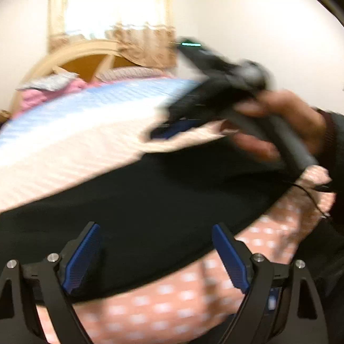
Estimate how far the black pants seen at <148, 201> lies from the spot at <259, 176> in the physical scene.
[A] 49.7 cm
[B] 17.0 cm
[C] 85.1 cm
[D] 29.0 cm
B
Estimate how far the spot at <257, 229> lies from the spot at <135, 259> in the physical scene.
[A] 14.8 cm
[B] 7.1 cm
A
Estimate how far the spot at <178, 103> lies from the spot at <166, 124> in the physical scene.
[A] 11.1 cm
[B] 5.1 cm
B
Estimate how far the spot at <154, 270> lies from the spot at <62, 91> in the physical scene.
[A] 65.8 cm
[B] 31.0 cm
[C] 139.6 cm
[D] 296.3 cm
C
